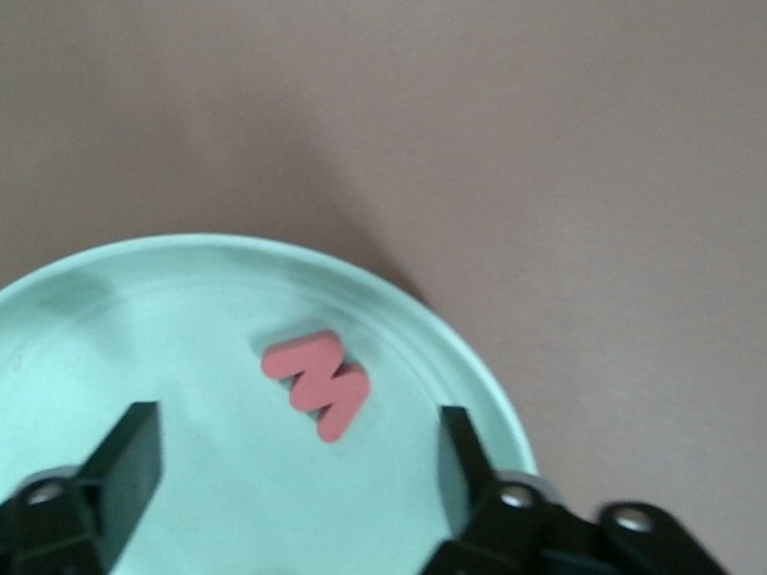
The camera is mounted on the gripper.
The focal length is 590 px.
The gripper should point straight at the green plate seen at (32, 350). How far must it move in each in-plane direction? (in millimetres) Needs 81 millimetres left and 18 millimetres up to point at the green plate seen at (32, 350).
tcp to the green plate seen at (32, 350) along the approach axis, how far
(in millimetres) About 14 millimetres.
